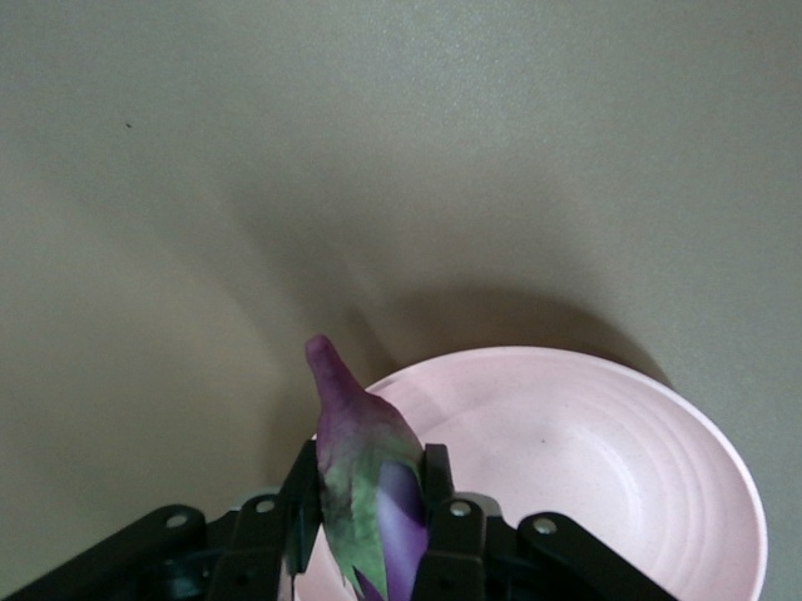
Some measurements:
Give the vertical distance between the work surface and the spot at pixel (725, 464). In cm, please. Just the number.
2

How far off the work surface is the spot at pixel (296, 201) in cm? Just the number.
0

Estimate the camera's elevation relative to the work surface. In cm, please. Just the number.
19

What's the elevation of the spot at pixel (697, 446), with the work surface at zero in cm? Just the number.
2

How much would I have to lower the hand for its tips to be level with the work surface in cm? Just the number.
5

